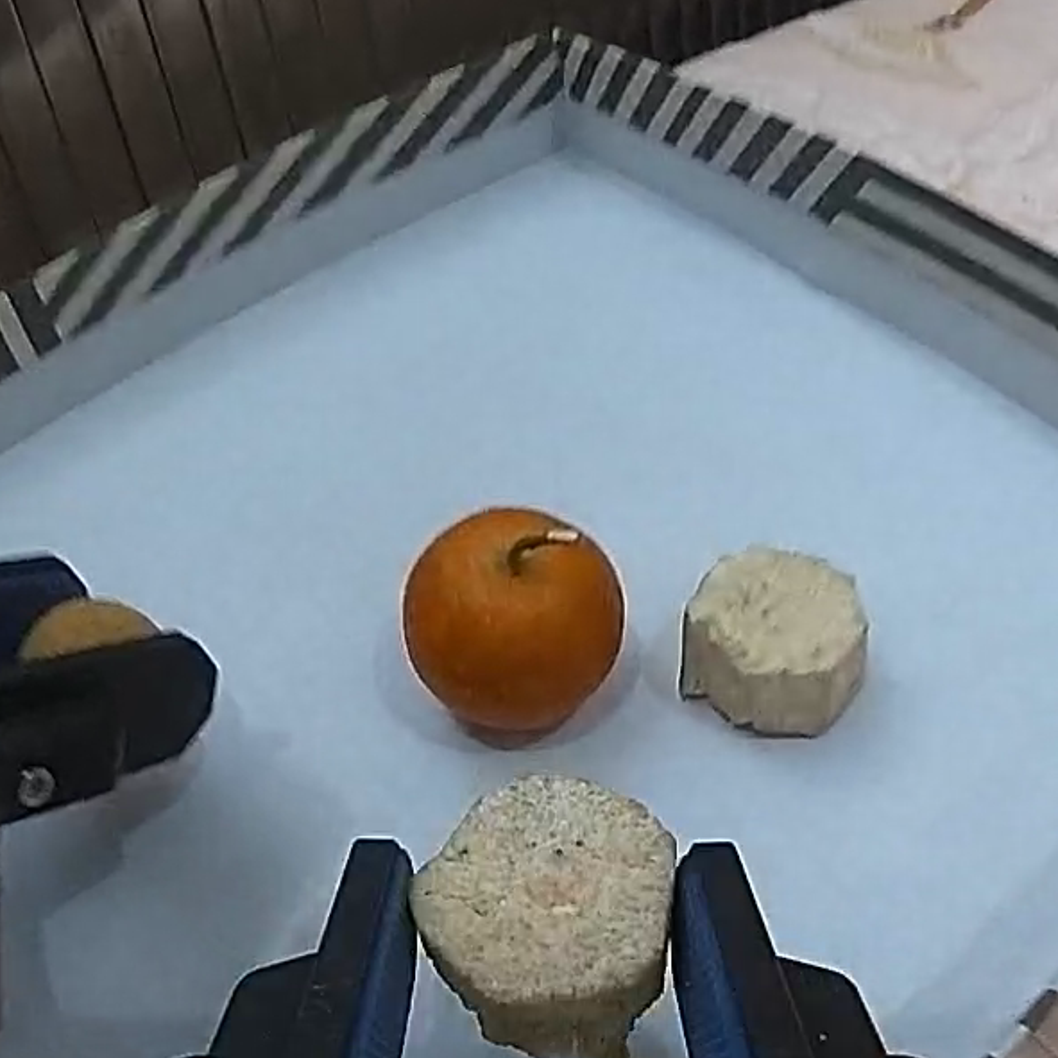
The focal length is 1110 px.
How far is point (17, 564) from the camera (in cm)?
15.4
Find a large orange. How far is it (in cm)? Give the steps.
Pixel: (509, 598)
Endpoints: (428, 688), (597, 547)
Size in the image = √((597 - 428)² + (688 - 547)²) = 220 px
Actual size ≈ 3.1 cm
Depth = focal length · actual size / size in the image = 1110 · 3.1 / 220 = 15.6 cm
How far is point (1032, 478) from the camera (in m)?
0.189
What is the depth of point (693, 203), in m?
0.249
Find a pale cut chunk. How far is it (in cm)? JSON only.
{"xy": [548, 897], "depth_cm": 11.4}
